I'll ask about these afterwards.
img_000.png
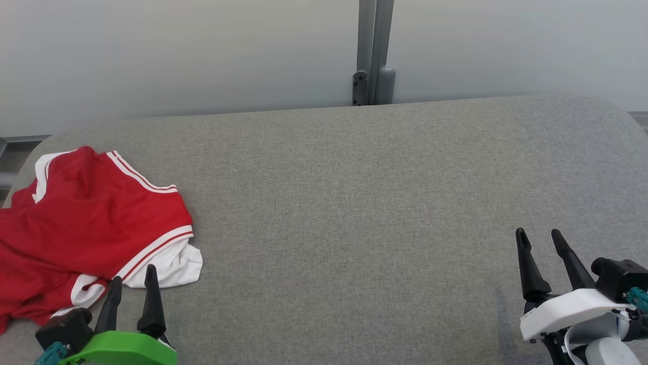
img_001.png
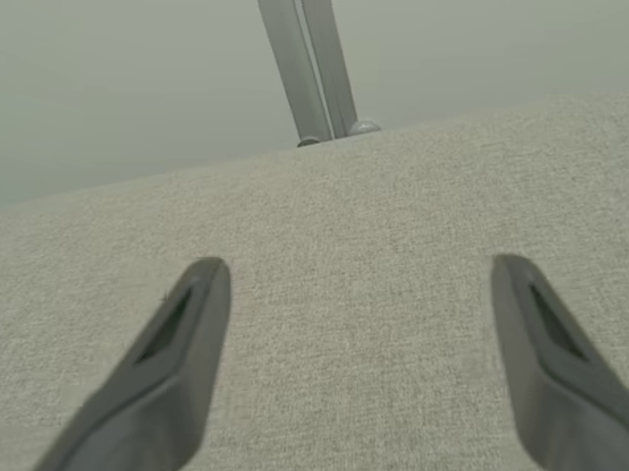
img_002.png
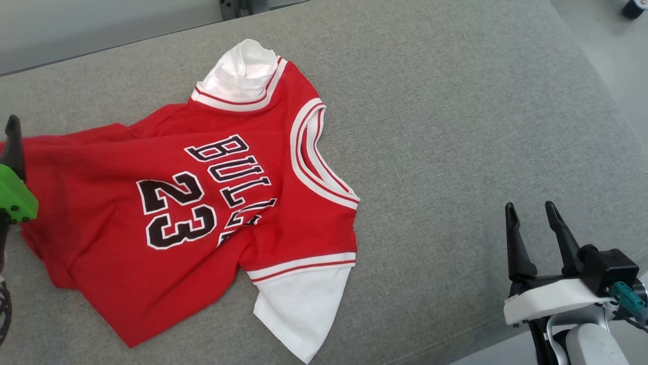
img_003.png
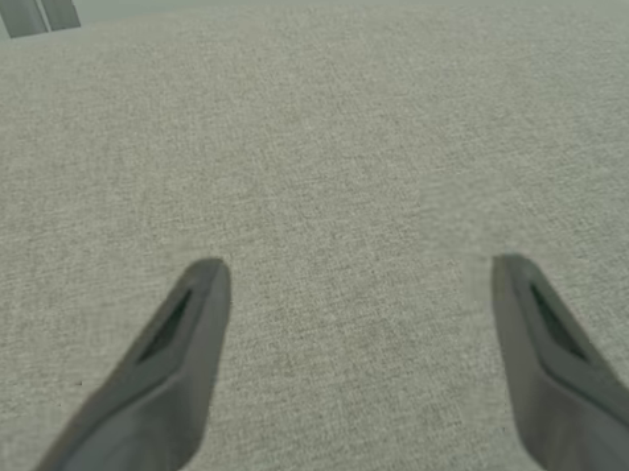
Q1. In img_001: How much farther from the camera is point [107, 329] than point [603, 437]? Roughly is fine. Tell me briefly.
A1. I'd say 247 millimeters.

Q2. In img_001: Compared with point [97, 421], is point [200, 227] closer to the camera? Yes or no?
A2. No

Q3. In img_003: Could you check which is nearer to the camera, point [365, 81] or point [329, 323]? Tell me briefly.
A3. Point [329, 323], it seems.

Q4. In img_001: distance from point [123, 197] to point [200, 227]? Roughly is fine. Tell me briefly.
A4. It's about 102 millimeters.

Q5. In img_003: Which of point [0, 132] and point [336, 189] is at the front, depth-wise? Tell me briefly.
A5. Point [336, 189] is in front.

